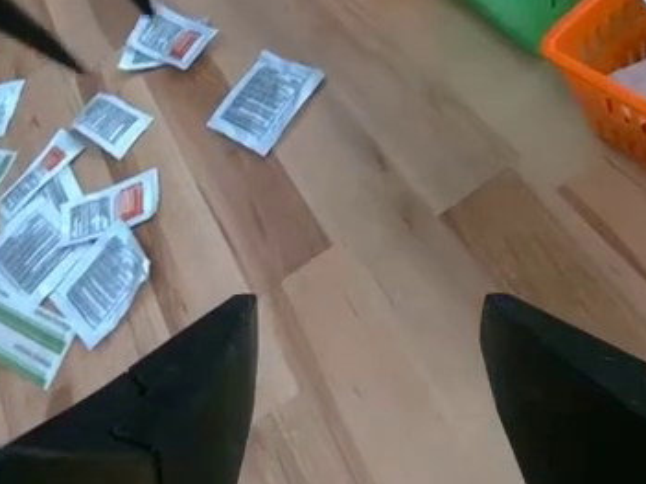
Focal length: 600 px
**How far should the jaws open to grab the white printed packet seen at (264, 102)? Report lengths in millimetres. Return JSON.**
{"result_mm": 55}

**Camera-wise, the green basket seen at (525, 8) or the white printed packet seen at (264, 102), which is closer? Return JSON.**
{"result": "green basket"}

